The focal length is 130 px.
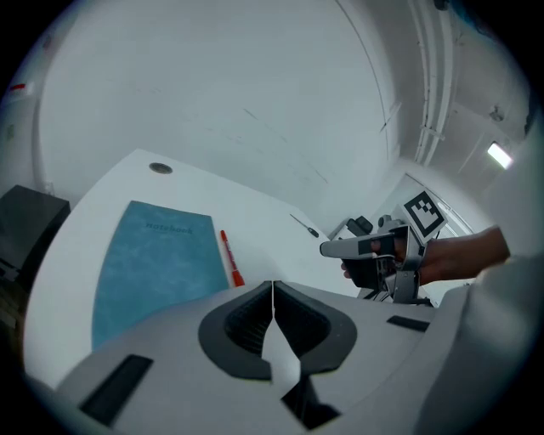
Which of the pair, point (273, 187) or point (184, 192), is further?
point (273, 187)

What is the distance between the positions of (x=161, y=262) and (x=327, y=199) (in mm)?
1506

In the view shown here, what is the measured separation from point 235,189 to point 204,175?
0.124 meters

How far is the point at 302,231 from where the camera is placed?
21.46 inches

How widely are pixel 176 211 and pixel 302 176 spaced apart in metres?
0.950

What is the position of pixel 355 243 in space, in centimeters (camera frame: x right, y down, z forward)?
(11.8, 3.5, 16.0)

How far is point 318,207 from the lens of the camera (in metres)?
1.407

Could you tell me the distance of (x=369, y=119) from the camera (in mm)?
882

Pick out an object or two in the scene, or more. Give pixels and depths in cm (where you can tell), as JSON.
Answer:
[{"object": "notebook", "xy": [154, 259]}, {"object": "pen", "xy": [230, 259], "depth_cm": 19.6}]

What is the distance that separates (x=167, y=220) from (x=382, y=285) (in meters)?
0.358

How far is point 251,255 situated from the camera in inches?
9.73

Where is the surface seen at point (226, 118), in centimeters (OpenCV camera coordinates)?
(-21.9, -48.4, 51.1)

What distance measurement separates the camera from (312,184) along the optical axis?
3.644 ft

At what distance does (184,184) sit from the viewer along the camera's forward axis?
0.971ft

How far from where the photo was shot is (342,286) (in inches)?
14.07

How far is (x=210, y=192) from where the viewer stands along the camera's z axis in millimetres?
345

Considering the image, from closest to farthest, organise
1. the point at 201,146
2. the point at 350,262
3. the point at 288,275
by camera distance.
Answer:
the point at 350,262, the point at 288,275, the point at 201,146

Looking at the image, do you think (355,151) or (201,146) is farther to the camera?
(355,151)
